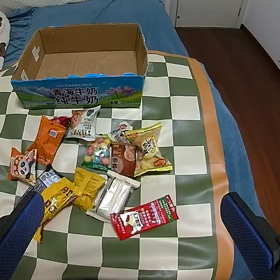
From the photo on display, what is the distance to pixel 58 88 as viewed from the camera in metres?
0.477

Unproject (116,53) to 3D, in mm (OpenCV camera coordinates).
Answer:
(-75, -277, 647)

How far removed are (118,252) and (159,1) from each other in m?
1.739

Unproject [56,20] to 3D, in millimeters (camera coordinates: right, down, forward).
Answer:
(-626, -907, 1346)

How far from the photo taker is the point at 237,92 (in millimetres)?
1598

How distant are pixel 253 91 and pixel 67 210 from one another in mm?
1725

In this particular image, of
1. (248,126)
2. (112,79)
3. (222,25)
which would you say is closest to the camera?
(112,79)

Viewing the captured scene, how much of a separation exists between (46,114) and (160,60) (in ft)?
1.265

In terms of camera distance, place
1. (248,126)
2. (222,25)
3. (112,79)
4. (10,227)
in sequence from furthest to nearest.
1. (222,25)
2. (248,126)
3. (112,79)
4. (10,227)

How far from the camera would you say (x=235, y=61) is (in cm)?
177.8

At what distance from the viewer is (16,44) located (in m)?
1.227

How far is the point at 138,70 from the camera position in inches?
22.96

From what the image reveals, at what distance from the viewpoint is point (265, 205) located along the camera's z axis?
1160 mm

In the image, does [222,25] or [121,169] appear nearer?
[121,169]

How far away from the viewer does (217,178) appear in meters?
0.461

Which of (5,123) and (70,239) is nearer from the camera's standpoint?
(70,239)

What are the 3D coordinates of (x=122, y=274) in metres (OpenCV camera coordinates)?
(-0.034, 0.270, 0.366)

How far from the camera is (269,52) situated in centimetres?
176.0

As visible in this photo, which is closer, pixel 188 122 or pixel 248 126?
pixel 188 122

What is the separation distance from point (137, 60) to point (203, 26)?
1914mm

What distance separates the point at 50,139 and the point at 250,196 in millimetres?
512

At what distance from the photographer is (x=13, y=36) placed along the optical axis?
50.17 inches

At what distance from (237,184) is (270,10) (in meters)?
2.020
